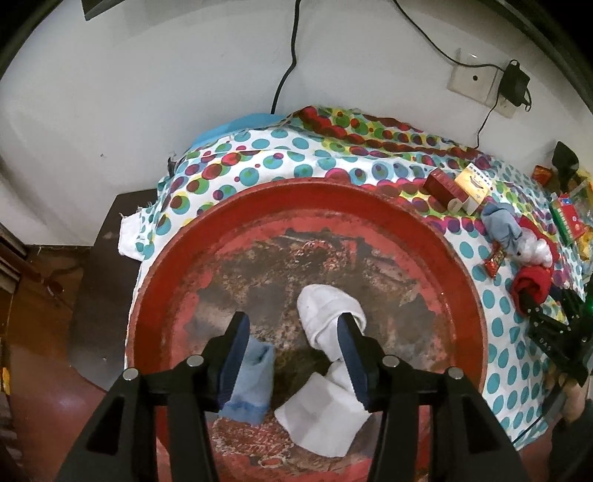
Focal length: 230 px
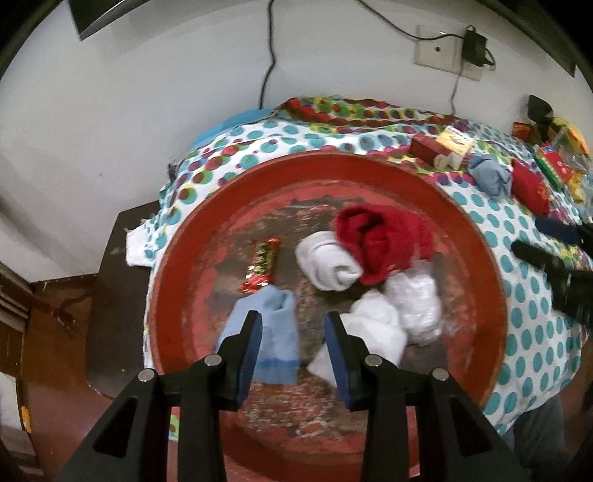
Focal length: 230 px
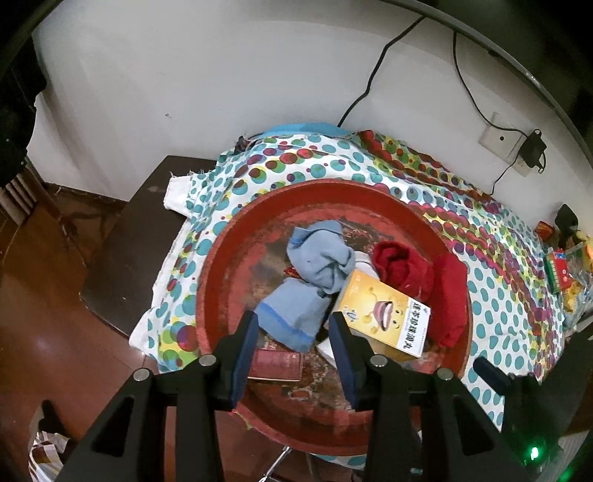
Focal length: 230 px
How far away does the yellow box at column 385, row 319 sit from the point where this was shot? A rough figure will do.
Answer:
17cm
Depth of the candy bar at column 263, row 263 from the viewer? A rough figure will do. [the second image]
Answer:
20cm
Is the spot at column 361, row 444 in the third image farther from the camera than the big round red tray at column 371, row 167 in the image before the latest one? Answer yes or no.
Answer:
no
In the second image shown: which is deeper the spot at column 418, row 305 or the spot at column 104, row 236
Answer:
the spot at column 104, row 236
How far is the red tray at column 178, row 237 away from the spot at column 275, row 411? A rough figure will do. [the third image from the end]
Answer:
18cm
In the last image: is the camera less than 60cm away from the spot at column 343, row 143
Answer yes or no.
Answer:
yes
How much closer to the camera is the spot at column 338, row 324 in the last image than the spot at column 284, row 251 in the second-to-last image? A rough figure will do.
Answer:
12cm
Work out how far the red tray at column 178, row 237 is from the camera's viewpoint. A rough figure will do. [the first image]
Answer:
20cm
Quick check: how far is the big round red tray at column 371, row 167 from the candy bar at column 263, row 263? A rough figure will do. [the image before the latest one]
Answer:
16cm
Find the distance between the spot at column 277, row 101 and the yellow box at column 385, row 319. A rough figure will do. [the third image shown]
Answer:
44cm
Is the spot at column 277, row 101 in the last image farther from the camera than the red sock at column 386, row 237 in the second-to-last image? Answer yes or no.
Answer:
yes
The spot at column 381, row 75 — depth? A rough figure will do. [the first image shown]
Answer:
25cm
